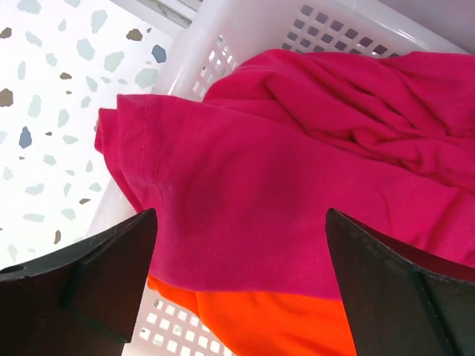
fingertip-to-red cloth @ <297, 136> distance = 66mm
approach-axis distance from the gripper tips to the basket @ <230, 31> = 102mm
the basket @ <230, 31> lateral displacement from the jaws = left 7mm
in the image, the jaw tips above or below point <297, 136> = below
